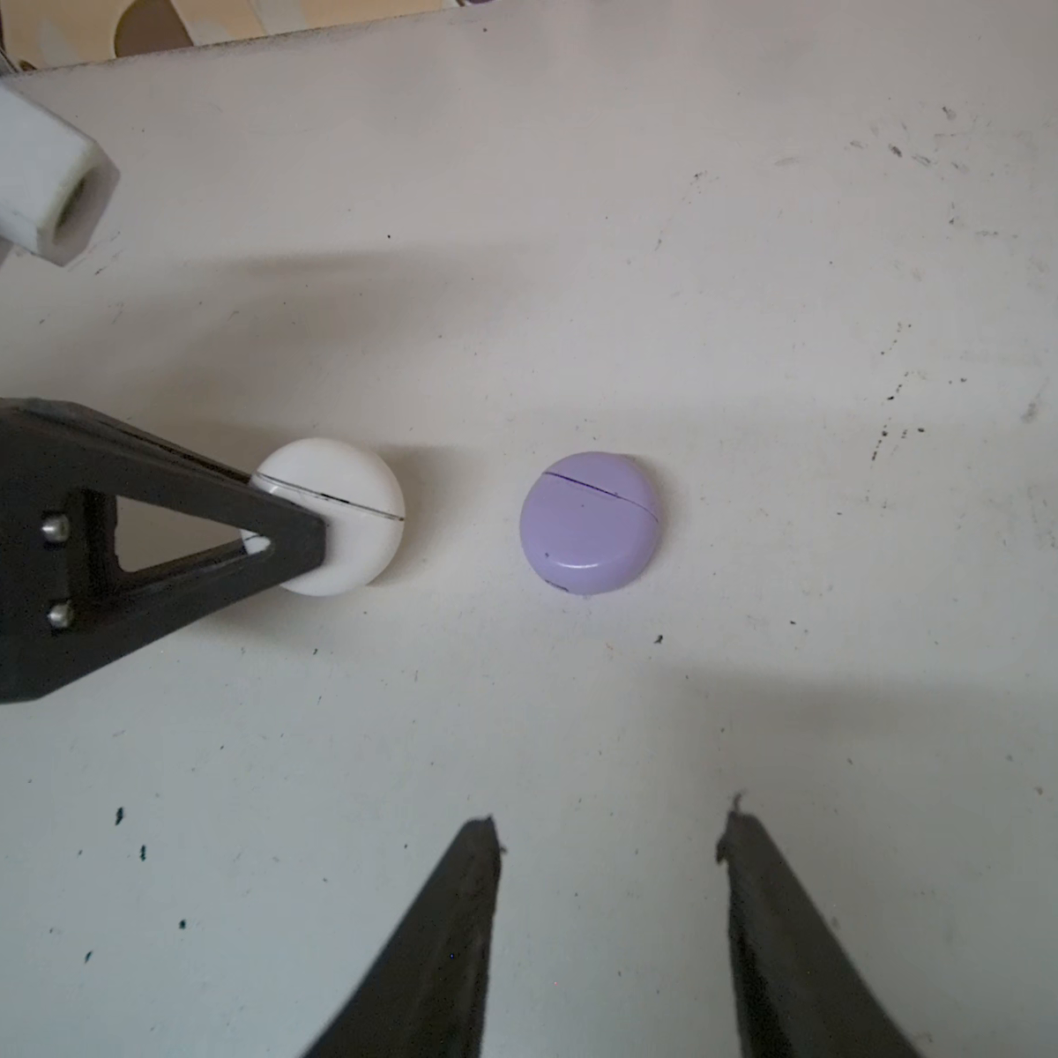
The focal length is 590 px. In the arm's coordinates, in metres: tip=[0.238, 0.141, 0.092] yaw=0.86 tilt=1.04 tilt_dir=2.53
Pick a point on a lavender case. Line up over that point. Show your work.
Lavender case: pixel (588, 523)
Where the gripper would land: (653, 878)
Gap right in the picture ≈ -0.014 m
Gap up in the picture ≈ 0.096 m
Picture right, in the arm's axes = (cos(yaw), sin(yaw)) = (cos(0.86), sin(0.86)) = (0.652, 0.758)
Picture up, in the arm's axes = (-sin(yaw), cos(yaw)) = (-0.758, 0.652)
Move = gap right × picture right + gap up × picture up = -0.014 × (0.652, 0.758) + 0.096 × (-0.758, 0.652) = (-0.082, 0.052) m
New position = tip + move = (0.238, 0.141) + (-0.082, 0.052) = (0.156, 0.193) m
Distance to move = √((-0.082)² + 0.052²) = 0.097 m
Lined up already (within 0.02 m)? 0.097 ≥ 0.02, so no
